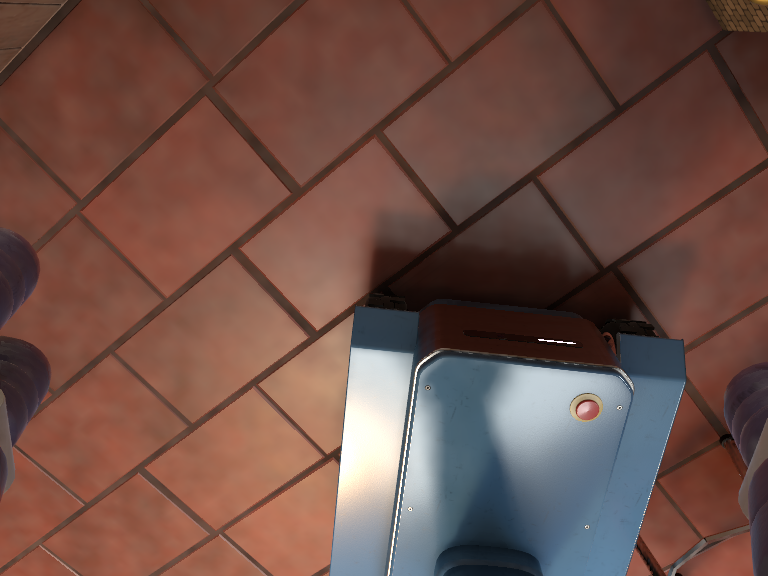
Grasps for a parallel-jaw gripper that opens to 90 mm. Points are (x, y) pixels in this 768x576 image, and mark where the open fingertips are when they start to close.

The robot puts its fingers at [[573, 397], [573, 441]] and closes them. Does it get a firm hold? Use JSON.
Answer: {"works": false, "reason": "slips"}

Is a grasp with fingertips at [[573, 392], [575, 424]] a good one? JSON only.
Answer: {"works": false, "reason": "slips"}

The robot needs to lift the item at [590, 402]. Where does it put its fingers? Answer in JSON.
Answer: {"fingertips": [[568, 414], [603, 399]]}

